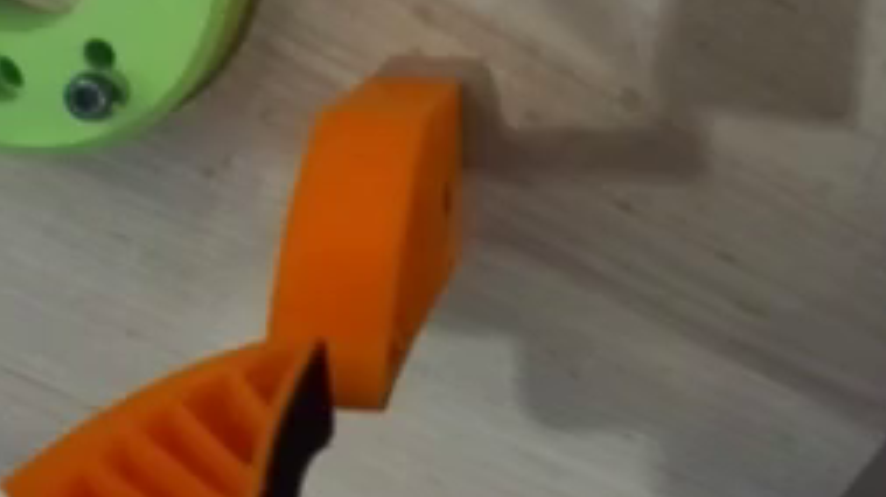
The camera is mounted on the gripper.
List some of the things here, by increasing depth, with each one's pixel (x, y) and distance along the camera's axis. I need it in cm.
1. orange plastic part: [369, 246], 20.6 cm
2. small metal screw: [89, 96], 25.1 cm

